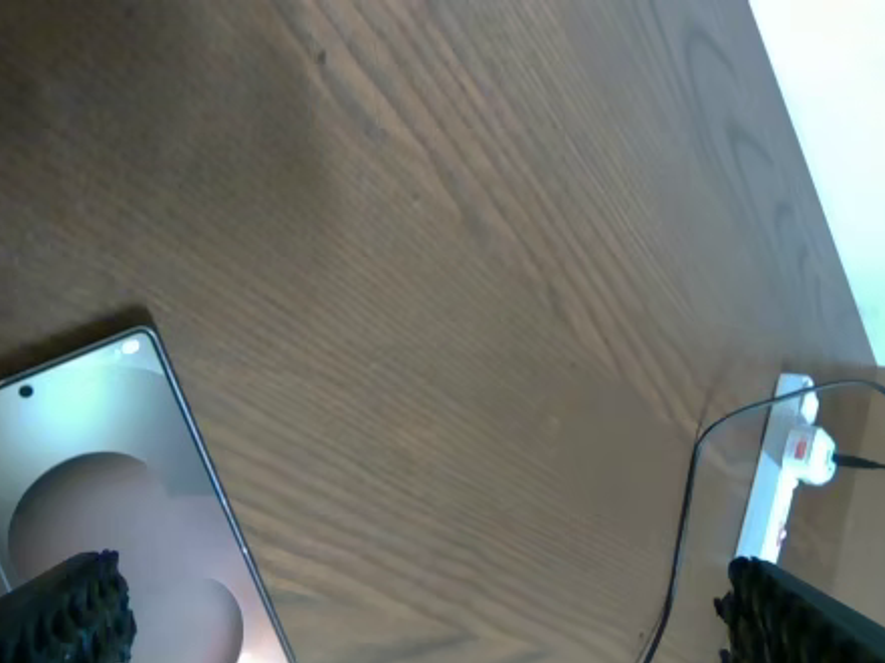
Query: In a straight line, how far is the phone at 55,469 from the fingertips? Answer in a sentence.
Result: The phone at 55,469 lies roughly 5.6 in from the fingertips.
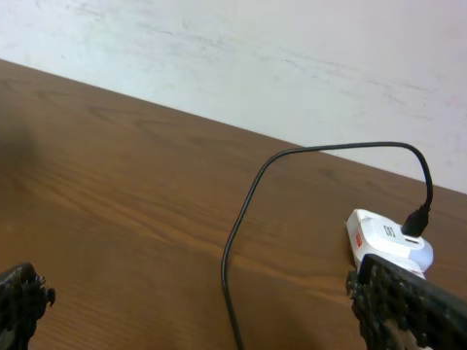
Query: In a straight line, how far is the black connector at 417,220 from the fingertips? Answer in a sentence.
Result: The black connector at 417,220 lies roughly 12.4 in from the fingertips.
